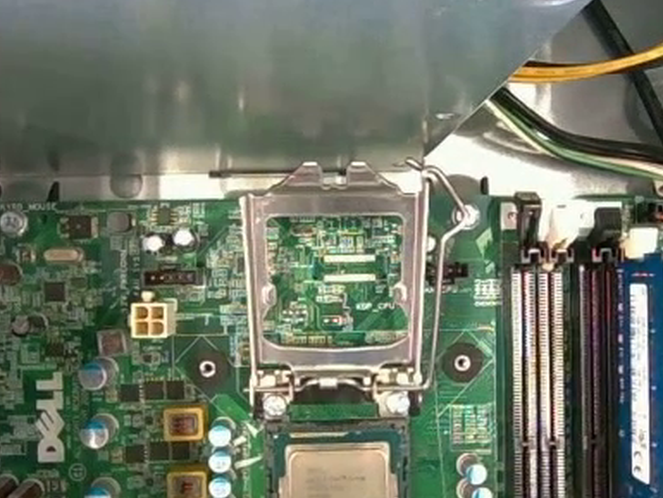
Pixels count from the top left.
The scene depth at the motherboard at (x=42, y=302) is 20 centimetres.
Looking through the camera, the cpu at (x=336, y=497) is about 20 centimetres away.
Comparing point (x=238, y=112) and point (x=359, y=33), the smaller distance from the camera belongs to point (x=359, y=33).
